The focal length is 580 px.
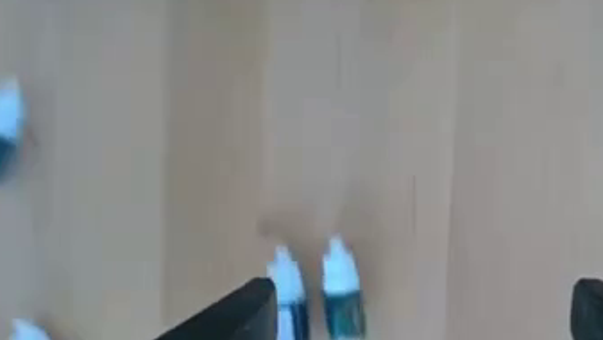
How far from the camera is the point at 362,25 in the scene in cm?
28.6

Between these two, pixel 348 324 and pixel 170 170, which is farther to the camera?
pixel 170 170

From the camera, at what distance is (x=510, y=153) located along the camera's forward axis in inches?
11.09

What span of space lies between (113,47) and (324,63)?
10.2cm

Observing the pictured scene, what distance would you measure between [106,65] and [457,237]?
0.19 metres

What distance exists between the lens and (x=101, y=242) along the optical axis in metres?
0.29

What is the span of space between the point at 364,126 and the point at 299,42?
0.05m

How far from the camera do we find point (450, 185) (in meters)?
0.28

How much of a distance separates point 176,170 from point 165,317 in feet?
0.24

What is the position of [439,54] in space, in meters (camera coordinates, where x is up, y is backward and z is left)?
(0.056, -0.284, -0.068)

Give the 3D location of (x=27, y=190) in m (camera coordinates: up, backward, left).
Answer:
(-0.011, -0.298, 0.133)

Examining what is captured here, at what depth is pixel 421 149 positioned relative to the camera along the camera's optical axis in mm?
285

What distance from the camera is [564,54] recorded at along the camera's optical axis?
280 mm

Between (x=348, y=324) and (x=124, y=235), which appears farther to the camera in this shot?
(x=124, y=235)

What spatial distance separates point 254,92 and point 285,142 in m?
0.03

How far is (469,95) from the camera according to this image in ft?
0.93

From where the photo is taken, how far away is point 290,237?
28.9cm

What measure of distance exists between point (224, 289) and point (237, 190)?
0.162ft

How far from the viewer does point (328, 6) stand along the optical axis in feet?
0.94

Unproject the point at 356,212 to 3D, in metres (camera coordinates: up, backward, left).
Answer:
(-0.021, -0.287, -0.028)
